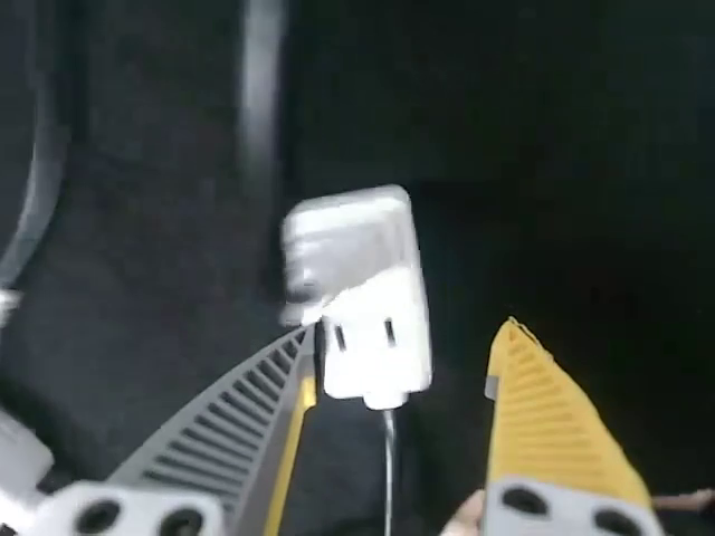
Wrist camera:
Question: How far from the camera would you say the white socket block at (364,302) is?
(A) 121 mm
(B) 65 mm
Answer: A

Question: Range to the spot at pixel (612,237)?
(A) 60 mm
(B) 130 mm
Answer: B

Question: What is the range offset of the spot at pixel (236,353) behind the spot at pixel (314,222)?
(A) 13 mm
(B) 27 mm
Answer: B

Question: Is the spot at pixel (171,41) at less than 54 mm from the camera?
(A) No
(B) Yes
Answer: A

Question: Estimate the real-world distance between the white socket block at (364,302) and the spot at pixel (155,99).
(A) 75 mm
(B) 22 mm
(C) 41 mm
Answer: A

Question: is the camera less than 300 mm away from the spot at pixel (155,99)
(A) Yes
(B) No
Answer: A

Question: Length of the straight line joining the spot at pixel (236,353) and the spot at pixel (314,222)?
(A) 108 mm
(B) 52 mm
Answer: B

